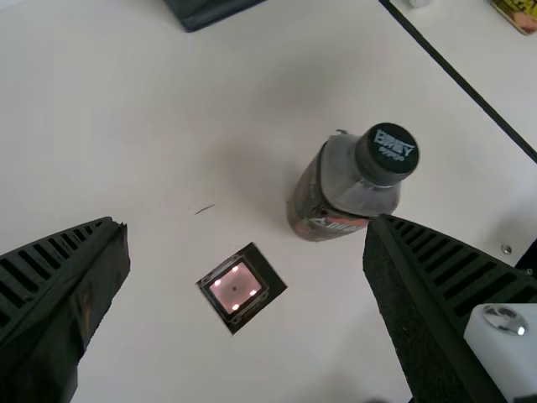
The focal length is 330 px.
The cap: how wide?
41 millimeters
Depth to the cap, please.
212 millimeters
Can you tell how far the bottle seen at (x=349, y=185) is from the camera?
235 millimeters
